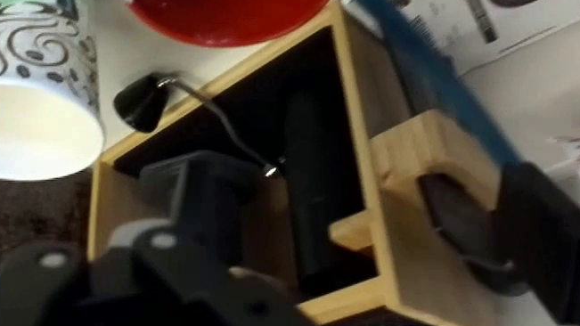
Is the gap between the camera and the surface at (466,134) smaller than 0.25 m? No
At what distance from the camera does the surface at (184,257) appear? The depth is 11.0 cm.
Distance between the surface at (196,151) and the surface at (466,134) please approx 20.7 cm
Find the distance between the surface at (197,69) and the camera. Roughly 46.0 cm.
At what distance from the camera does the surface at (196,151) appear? It's roughly 48.9 cm from the lens.
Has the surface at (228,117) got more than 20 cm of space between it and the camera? Yes
